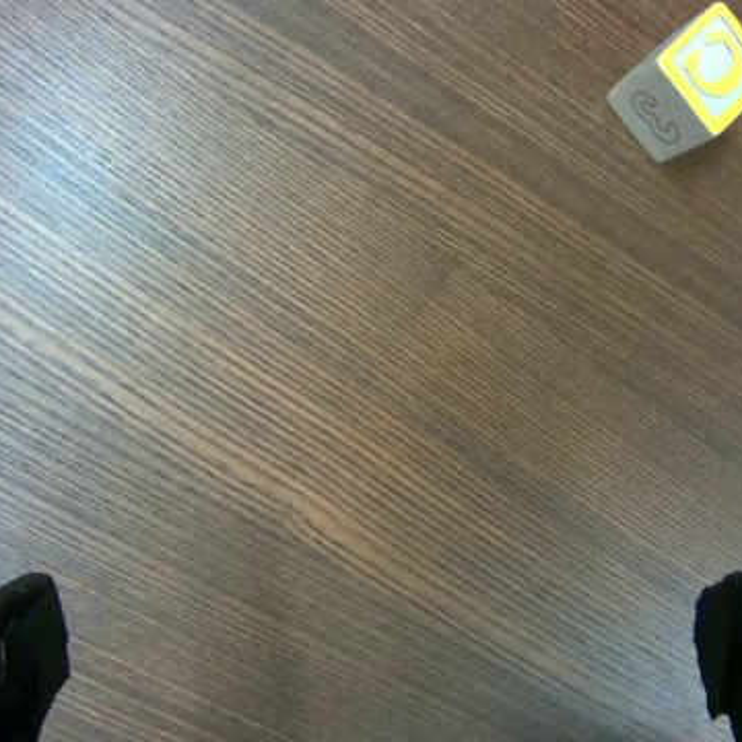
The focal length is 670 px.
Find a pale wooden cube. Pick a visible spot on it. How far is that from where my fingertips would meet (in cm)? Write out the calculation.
Where the fingertips would meet: pixel (388, 609), depth ≈ 9.5 cm
Pale wooden cube: pixel (705, 73), depth ≈ 19.8 cm
Ahead = object depth − fingertip depth = 19.8 − 9.5 = 10.3 cm
Right of the fingertips ≈ 9.4 cm
Down from the fingertips ≈ -12.3 cm
Distance = √(ahead² + right² + down²) = √(10.3² + 9.4² + (-12.3)²) = 18.6 cm
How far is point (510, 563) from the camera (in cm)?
22.3
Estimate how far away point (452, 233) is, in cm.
21.7
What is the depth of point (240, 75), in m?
0.204
